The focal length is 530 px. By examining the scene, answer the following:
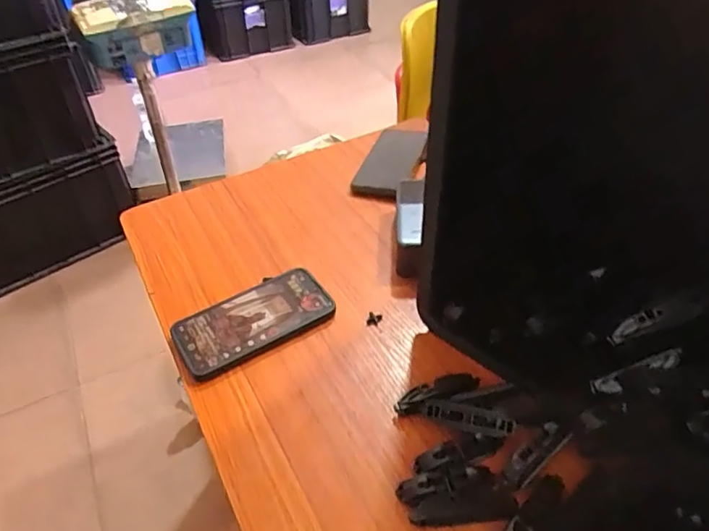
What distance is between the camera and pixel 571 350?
470mm

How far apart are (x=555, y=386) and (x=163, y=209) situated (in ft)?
1.798

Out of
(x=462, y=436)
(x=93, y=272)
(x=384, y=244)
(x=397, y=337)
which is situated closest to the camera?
(x=462, y=436)

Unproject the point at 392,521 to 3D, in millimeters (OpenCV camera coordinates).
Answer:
(29, 199, 410)

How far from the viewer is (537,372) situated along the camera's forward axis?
1.555ft

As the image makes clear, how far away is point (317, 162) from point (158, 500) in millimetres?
784

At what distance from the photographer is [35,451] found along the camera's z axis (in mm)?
1143

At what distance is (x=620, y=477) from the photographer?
0.403 m

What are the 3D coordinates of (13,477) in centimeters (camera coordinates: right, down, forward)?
(-70.7, 44.1, 109.7)

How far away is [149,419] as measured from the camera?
1204 millimetres

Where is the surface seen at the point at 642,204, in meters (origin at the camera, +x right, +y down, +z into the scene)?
(0.315, -0.067, 0.579)

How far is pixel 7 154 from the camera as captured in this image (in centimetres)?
136.7

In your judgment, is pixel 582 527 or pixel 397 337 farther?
pixel 397 337

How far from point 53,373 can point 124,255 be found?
39.8 centimetres

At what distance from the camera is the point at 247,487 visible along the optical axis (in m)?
0.437

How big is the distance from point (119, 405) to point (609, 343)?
44.56 inches

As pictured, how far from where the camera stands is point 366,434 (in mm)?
470

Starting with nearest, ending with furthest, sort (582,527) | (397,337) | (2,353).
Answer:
(582,527)
(397,337)
(2,353)

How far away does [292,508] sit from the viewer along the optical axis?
0.424 m

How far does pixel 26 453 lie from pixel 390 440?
103.0 centimetres

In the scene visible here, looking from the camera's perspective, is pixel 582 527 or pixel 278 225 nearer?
pixel 582 527

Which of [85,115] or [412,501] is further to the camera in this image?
[85,115]

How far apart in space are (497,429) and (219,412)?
0.248 meters
